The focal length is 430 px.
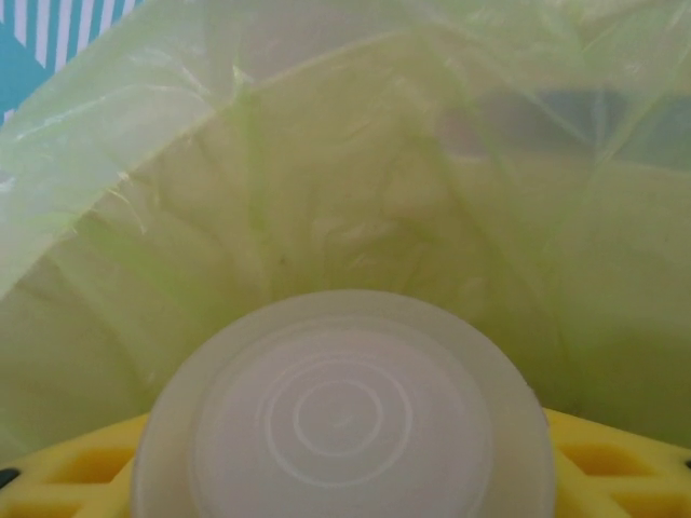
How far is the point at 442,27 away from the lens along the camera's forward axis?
0.498 feet

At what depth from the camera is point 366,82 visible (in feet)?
0.508

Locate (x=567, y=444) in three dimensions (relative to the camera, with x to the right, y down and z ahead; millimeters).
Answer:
(37, 30, 69)

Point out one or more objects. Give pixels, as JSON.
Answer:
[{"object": "lime-green bag", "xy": [324, 194]}]

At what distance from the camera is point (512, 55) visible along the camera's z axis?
16.0 cm

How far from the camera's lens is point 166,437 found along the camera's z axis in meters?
0.062

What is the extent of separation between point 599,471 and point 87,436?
8.7 cm

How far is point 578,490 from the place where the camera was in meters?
0.055

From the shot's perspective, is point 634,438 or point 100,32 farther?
point 100,32

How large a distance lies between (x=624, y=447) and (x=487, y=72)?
0.458ft

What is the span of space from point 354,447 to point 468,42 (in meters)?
0.151

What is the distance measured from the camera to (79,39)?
221 millimetres

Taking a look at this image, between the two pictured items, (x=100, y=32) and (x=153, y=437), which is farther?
(x=100, y=32)

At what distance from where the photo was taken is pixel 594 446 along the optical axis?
6.9 cm

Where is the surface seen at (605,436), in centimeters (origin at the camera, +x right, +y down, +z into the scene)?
(4.4, 2.9, 7.0)

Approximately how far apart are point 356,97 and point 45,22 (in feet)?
0.573

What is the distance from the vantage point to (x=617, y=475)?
65 mm

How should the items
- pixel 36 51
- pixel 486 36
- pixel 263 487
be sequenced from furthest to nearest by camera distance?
1. pixel 36 51
2. pixel 486 36
3. pixel 263 487
